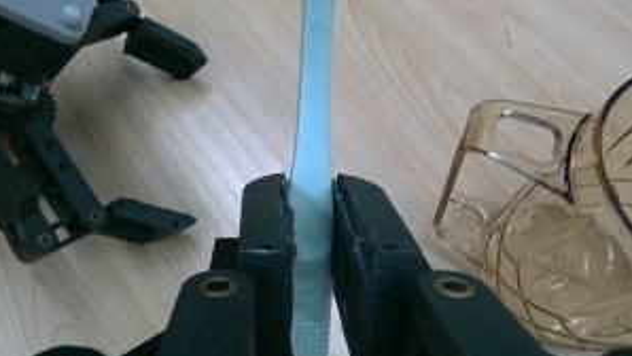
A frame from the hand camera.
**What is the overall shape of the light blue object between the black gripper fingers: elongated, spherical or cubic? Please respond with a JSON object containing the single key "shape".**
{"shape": "elongated"}

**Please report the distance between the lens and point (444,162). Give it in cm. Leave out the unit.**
24.6

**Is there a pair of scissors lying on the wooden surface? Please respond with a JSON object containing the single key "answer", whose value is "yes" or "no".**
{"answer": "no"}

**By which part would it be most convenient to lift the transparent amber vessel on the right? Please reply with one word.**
Handle

